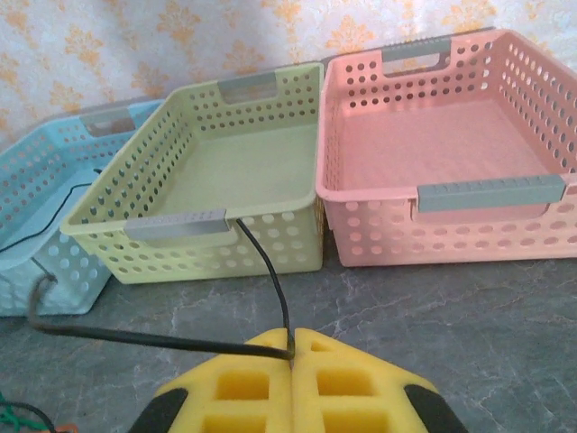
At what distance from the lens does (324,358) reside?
2.91 inches

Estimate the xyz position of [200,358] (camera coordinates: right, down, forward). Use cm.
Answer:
(-6.8, 10.7, 25.9)

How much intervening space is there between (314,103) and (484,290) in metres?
0.320

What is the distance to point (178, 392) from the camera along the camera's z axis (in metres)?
0.063

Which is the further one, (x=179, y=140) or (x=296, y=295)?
(x=179, y=140)

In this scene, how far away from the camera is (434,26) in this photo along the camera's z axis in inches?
16.87

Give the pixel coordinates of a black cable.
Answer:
(135, 336)

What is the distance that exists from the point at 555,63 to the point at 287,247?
286 mm

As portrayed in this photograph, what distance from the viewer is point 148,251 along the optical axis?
0.287 metres

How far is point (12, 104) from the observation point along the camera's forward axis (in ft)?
1.795

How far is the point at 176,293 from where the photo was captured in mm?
313

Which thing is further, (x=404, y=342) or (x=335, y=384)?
(x=404, y=342)

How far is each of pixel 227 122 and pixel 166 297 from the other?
0.281 metres

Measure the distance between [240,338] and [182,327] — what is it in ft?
0.175

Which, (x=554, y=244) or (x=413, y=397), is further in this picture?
(x=554, y=244)

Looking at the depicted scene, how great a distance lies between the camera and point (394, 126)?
0.436 meters

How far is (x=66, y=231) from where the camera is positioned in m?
0.269

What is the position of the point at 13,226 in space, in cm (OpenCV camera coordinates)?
(-35.5, 1.7, 44.5)
